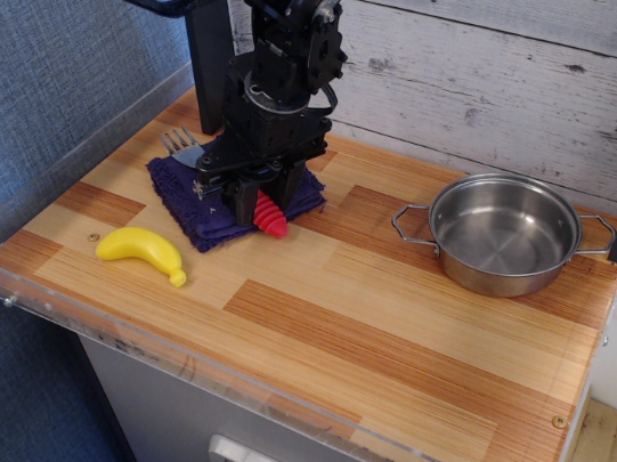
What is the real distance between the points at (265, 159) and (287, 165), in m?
0.031
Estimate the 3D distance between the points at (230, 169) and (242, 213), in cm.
3.7
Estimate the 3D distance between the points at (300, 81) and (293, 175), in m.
0.086
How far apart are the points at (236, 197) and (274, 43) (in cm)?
11.0
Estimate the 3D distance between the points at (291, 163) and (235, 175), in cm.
4.3
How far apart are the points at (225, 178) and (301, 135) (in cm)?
5.9
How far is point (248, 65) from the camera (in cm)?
42.3
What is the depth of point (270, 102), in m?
0.405
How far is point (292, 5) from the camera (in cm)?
33.3
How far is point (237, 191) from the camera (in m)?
0.447
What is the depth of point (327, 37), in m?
0.376
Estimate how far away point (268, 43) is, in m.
0.384
